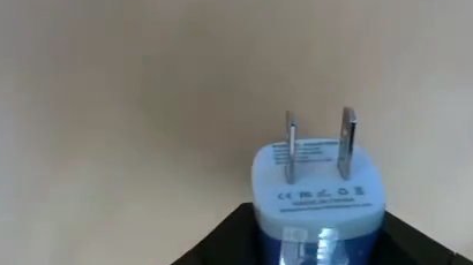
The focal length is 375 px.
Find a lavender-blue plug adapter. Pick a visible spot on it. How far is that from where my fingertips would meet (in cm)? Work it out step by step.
Where the fingertips would meet: at (309, 221), depth ~ 11.0 cm
Lavender-blue plug adapter: at (318, 216), depth ~ 8.1 cm
Ahead = object depth - fingertip depth = 8.1 - 11.0 = -2.9 cm
Right of the fingertips ~ 0.0 cm
Down from the fingertips ~ -0.6 cm
Distance = sqrt(ahead**2 + right**2 + down**2) = sqrt((-2.9)**2 + 0.0**2 + (-0.6)**2) = 3.0 cm
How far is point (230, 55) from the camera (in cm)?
10.1
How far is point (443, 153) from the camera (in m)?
0.14
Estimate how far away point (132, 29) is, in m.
0.09
